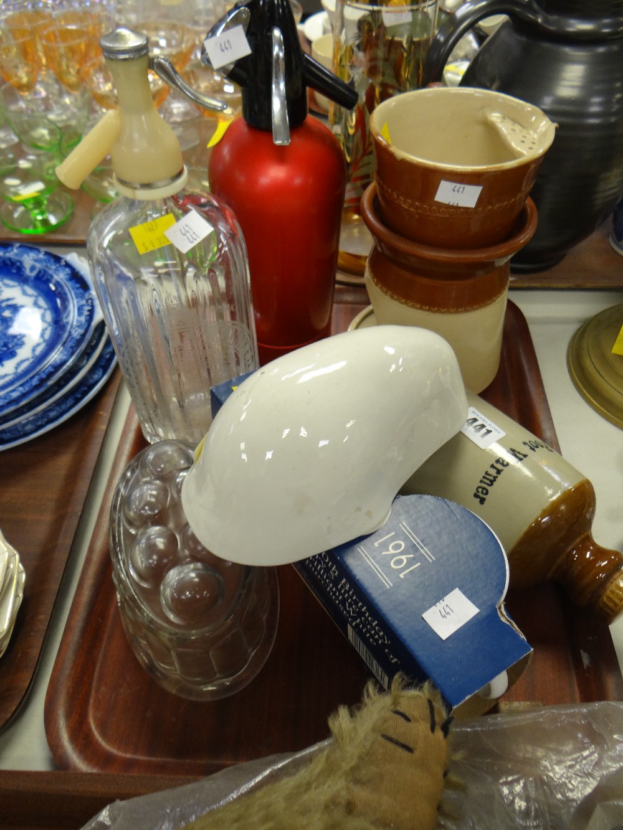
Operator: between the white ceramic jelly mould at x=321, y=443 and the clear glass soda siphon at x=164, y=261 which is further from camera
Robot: clear glass soda siphon
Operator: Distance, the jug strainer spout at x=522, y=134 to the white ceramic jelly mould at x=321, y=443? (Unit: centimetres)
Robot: 26.6
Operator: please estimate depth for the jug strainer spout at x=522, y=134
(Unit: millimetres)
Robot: 592
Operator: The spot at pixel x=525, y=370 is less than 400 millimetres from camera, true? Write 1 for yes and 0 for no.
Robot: 0
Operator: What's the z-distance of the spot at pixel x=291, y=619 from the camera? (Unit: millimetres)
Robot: 578
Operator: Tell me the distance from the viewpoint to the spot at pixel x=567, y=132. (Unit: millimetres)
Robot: 664
